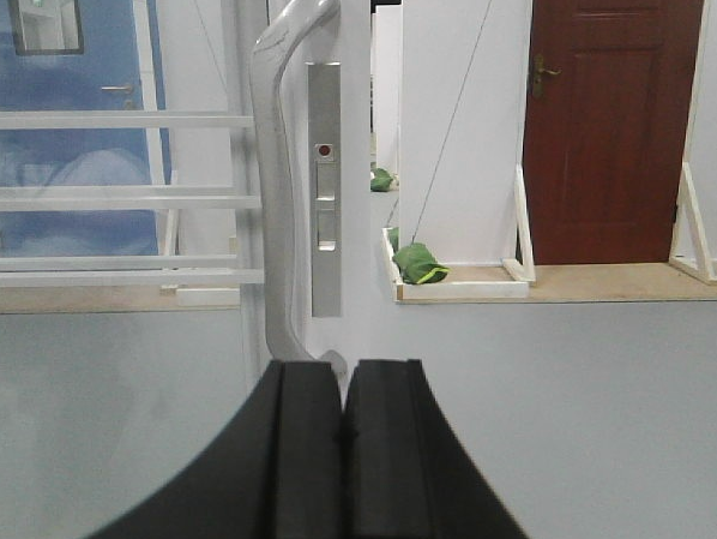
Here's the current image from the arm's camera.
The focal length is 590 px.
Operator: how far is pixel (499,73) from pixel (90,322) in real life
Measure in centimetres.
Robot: They're about 278.2 cm apart.
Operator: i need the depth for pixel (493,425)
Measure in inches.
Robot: Approximately 70.5 in.
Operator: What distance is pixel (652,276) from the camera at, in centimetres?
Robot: Close to 302.6 cm.
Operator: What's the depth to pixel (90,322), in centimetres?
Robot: 53.6 cm or so.
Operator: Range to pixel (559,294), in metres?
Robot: About 2.841 m from the camera.
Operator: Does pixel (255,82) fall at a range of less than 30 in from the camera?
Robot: Yes.
